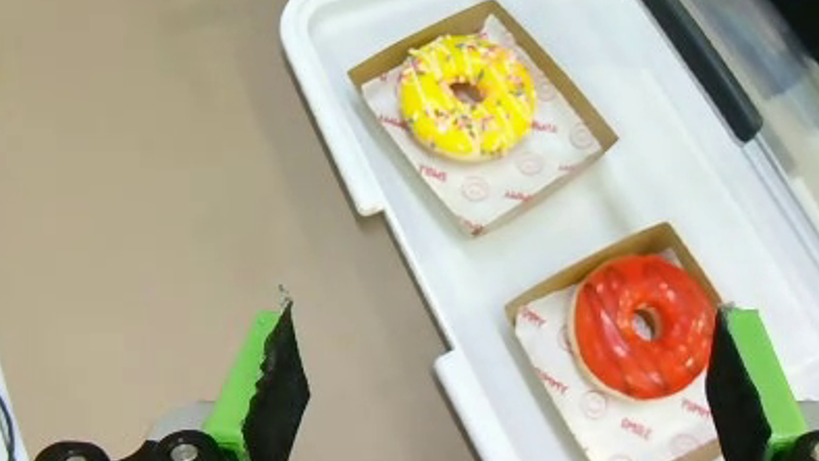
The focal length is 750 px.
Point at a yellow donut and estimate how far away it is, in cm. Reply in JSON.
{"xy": [462, 86], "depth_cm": 51.0}
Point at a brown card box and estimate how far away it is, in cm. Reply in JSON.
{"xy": [662, 237], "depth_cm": 48.0}
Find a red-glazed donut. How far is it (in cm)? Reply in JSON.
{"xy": [657, 366], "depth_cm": 43.2}
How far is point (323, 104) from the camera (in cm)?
48.6
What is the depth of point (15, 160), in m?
0.446
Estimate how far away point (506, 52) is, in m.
0.535
